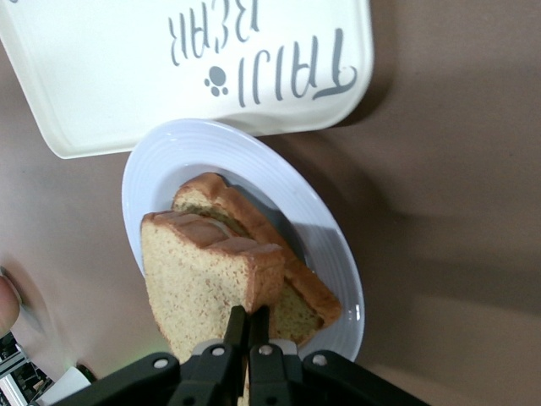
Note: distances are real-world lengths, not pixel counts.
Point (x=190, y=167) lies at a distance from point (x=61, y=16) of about 200 mm.
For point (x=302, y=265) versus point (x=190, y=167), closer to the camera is point (x=302, y=265).
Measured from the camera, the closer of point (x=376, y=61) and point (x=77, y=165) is point (x=376, y=61).
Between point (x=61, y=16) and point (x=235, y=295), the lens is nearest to point (x=235, y=295).
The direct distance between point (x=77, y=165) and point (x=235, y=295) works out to 316 mm.
